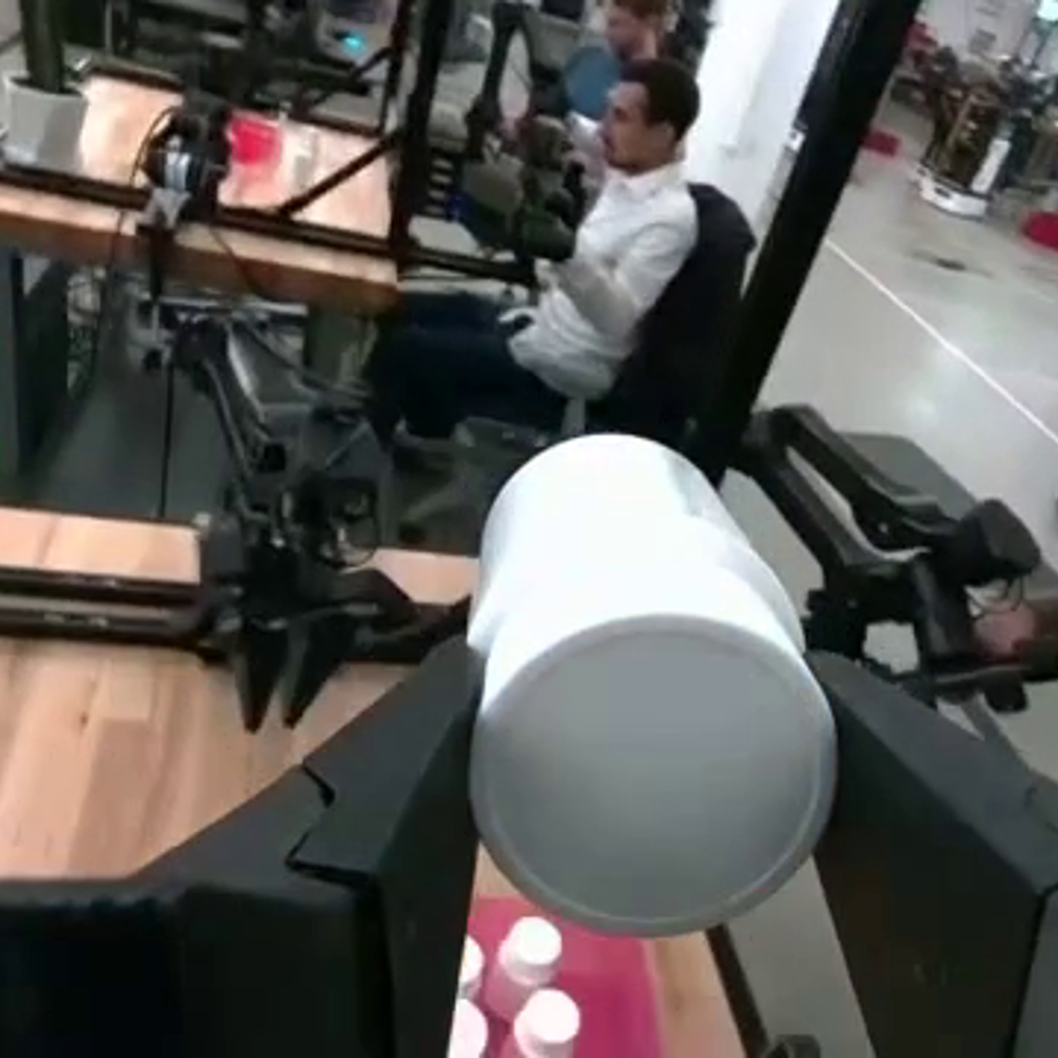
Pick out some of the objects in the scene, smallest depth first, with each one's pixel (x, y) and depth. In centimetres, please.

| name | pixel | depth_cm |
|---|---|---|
| white pot | [653, 753] | 9.1 |
| pink tray | [612, 985] | 66.3 |
| white pot | [42, 130] | 175.3 |
| black office chair | [656, 395] | 197.8 |
| red cup | [254, 139] | 208.9 |

